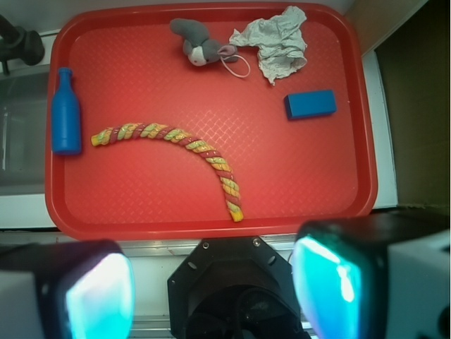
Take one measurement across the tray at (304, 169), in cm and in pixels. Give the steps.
True size ~ 40.8 cm
Opposite edges: (47, 126), (369, 114)
Size in the image = sqrt((369 - 47)**2 + (126 - 114)**2) = 322 px
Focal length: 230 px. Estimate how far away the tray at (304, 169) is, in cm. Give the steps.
Depth = focal length * true size / size in the image = 230 * 40.8 / 322 = 29.1 cm
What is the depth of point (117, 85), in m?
0.296
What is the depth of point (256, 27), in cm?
27.9
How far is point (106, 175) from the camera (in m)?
0.289
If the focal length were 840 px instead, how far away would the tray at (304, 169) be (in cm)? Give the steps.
Depth = focal length * true size / size in the image = 840 * 40.8 / 322 = 106.4 cm
